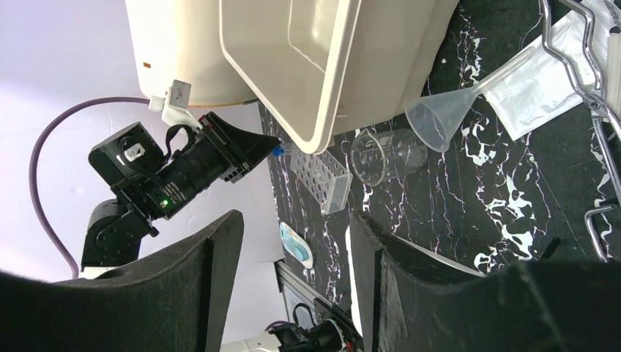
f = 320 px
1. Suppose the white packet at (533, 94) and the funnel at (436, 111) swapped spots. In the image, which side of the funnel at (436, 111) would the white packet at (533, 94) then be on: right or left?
left
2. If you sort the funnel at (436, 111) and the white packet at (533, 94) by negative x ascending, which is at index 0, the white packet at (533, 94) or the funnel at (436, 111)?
the white packet
